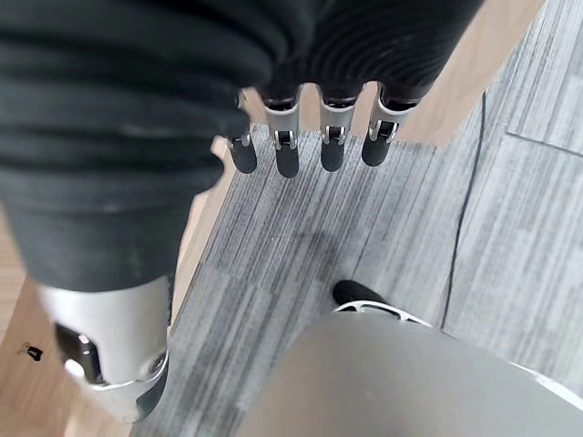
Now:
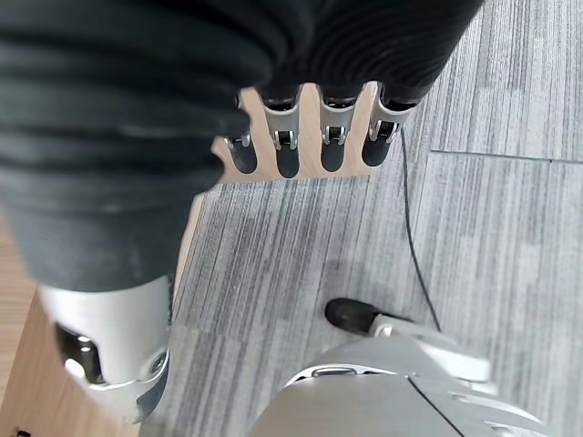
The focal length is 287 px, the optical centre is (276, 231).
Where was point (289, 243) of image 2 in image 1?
[336, 204]
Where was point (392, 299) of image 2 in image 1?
[434, 278]
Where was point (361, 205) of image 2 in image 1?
[421, 177]
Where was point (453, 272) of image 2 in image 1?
[501, 262]
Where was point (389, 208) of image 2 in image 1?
[451, 187]
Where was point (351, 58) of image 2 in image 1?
on the gripper
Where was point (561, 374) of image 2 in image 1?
[579, 373]
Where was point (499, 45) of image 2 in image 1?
out of view
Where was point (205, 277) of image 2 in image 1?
[242, 225]
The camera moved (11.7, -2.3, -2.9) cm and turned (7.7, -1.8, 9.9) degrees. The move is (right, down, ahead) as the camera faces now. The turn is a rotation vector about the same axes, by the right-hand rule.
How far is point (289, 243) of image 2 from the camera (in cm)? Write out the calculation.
In image 1: (336, 204)
Lens distortion: small
Corrected for the turn = (336, 204) rotated by (-7.7, 1.8, -9.9) degrees = (343, 232)
Shift in x = 343 − 289 = 54 px
Pixels from centre = 343 − 276 = 67 px
Depth = (focal length × move right − pixels from centre × move ahead) ÷ shift = (287 × 11.7 − 67 × (-2.9)) ÷ 54 = (3357.9 − (-194.3)) ÷ 54 = 3552.2 ÷ 54 = 65.8 cm
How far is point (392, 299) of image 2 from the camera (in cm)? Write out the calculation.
In image 1: (434, 278)
Lens distortion: small
Corrected for the turn = (434, 278) rotated by (-7.7, 1.8, -9.9) degrees = (460, 289)
Shift in x = 460 − 392 = 68 px
Pixels from centre = 460 − 276 = 184 px
Depth = (focal length × move right − pixels from centre × move ahead) ÷ shift = (287 × 11.7 − 184 × (-2.9)) ÷ 68 = (3357.9 − (-533.6)) ÷ 68 = 3891.5 ÷ 68 = 57.2 cm
